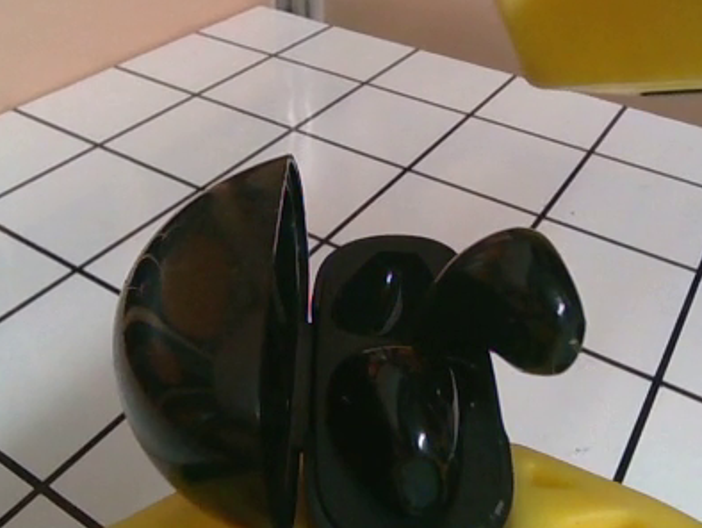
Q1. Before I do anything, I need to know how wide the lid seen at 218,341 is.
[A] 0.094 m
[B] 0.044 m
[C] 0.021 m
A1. [C]

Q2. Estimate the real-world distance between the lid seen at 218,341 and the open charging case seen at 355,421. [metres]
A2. 0.015 m

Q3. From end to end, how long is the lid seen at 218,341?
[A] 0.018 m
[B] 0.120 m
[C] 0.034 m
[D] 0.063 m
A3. [C]

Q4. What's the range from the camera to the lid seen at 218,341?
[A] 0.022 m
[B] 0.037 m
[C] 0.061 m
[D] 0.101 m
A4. [C]

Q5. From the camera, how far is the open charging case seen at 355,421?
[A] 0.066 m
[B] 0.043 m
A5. [A]

